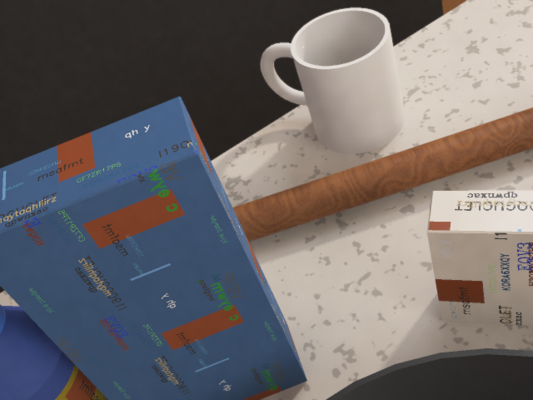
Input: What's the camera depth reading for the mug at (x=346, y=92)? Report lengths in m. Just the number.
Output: 0.442
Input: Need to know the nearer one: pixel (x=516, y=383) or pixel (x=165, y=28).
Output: pixel (x=516, y=383)
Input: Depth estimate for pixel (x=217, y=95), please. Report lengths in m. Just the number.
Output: 0.829
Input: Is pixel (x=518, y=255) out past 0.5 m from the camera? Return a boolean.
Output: false
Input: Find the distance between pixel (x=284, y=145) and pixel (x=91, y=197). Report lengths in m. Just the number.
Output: 0.273
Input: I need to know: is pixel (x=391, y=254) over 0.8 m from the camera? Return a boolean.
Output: false
